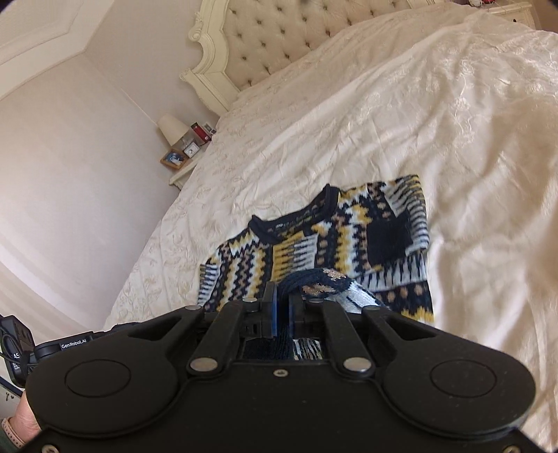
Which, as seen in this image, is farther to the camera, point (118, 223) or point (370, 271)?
point (118, 223)

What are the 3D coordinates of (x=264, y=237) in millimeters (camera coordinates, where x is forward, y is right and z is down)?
(500, -34, 15)

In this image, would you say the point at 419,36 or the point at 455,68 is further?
the point at 419,36

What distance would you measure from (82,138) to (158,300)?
1537 millimetres

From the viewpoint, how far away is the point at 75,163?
126.2cm

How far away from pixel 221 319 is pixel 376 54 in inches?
44.96

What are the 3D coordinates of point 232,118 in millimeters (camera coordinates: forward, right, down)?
(1344, -280, -620)

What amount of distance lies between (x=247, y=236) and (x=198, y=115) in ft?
5.644

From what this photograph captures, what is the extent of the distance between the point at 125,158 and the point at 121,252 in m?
0.711

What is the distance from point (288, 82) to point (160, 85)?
1.168 metres

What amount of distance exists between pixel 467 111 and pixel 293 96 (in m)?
0.875

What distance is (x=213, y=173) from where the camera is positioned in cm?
97.0

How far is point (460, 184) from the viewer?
0.297 meters

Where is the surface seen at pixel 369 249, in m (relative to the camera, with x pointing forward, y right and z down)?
(0.328, 0.115, 0.026)

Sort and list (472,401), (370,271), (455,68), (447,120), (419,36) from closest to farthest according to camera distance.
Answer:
(472,401), (370,271), (447,120), (455,68), (419,36)

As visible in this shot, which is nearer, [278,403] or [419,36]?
[278,403]

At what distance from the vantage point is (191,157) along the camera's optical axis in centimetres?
185.8

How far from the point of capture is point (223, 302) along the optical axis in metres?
0.447

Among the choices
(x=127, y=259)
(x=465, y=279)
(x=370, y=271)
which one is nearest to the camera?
(x=465, y=279)

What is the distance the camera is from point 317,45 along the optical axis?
1.320 m

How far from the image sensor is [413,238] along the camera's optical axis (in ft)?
0.925

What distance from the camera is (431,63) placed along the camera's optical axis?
0.551 m

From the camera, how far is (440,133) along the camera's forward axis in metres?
0.370
